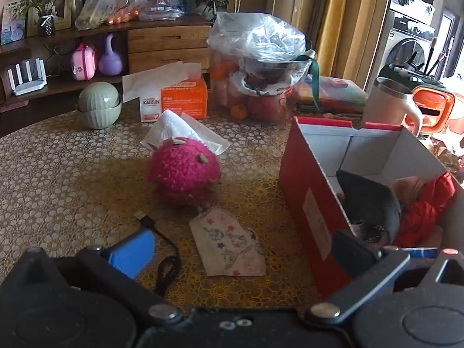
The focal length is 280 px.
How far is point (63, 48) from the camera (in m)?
1.426
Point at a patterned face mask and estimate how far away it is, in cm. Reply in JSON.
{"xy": [229, 241], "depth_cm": 32.3}
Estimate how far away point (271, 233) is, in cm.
34.8
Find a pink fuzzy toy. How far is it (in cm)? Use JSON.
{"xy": [184, 174], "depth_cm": 32.3}
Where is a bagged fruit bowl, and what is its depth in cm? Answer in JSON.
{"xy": [258, 71], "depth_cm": 48.6}
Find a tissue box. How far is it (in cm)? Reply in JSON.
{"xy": [180, 97], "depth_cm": 49.8}
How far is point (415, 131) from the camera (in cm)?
50.3
